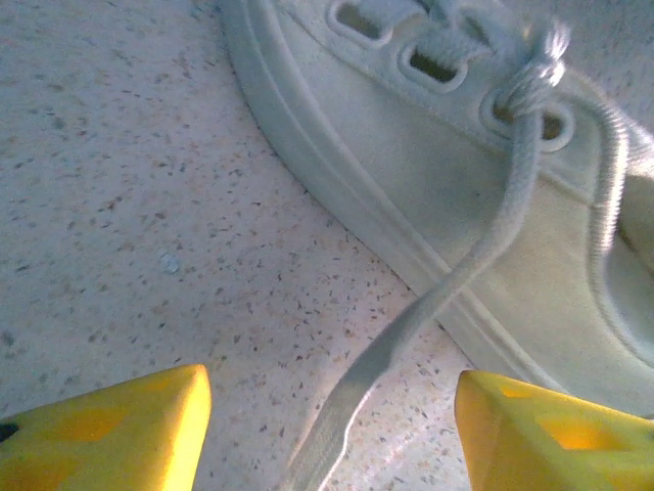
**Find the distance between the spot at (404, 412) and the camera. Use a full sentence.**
The distance between the lens and the spot at (404, 412) is 0.170 meters.

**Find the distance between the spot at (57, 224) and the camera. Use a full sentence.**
The distance between the lens and the spot at (57, 224) is 0.155 meters.

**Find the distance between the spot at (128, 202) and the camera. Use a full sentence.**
The distance between the lens and the spot at (128, 202) is 0.160 meters.

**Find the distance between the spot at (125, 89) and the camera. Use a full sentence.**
The distance between the lens and the spot at (125, 89) is 0.163 meters.

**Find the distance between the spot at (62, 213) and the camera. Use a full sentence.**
The distance between the lens and the spot at (62, 213) is 0.155 meters.

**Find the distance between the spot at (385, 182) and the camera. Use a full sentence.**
The distance between the lens and the spot at (385, 182) is 0.125 meters.

